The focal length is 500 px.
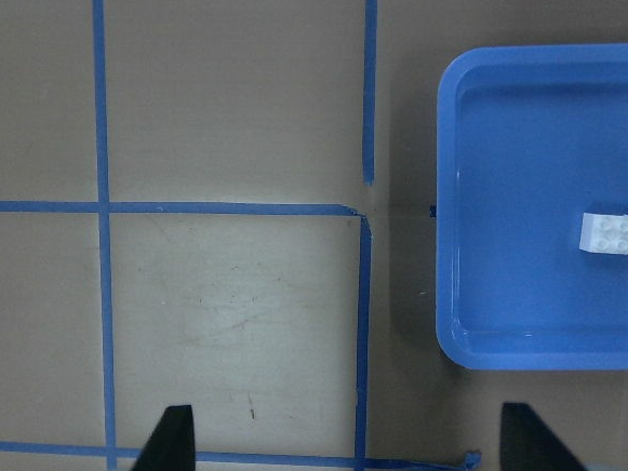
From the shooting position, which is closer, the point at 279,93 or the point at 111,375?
the point at 279,93

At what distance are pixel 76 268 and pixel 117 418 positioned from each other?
0.15 meters

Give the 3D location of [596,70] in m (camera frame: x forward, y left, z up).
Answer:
(0.407, -0.231, 0.135)

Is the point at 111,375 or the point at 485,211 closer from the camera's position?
the point at 485,211

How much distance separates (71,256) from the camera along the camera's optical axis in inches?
18.44

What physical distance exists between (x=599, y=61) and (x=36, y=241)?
20.12 inches

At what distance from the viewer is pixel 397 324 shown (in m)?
0.46

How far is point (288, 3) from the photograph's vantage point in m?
0.43

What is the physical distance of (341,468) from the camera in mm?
479

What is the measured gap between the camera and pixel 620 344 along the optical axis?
43.0cm

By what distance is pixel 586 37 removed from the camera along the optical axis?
419mm

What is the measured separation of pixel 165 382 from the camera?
479mm

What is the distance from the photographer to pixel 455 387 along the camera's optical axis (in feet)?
1.52

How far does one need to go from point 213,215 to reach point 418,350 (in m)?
0.23

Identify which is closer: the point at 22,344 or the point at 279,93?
the point at 279,93

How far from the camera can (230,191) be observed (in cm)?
45.3

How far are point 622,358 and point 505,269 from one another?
0.12 m

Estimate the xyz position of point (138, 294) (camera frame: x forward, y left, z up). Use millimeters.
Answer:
(469, 164, -55)

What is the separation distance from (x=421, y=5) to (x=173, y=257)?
0.31 meters

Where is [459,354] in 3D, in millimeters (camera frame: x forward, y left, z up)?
(426, -124, -101)

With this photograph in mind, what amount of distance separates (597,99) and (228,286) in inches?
14.21
